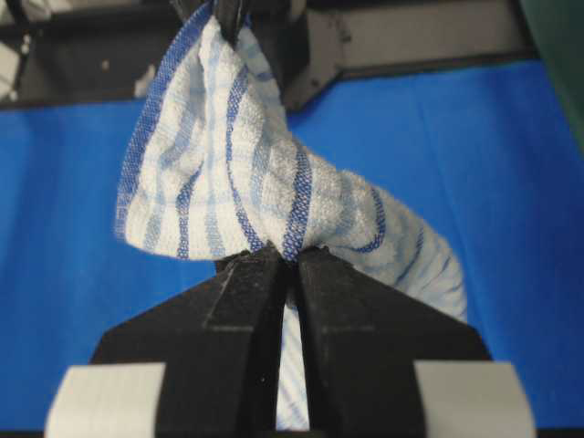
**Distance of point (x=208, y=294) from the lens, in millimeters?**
About 104 mm.

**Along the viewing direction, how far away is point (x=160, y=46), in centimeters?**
About 72.3 cm.

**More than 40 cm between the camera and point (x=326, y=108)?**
Yep.

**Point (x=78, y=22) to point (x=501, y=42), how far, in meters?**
About 0.521 m.

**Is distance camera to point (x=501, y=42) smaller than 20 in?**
Nope.

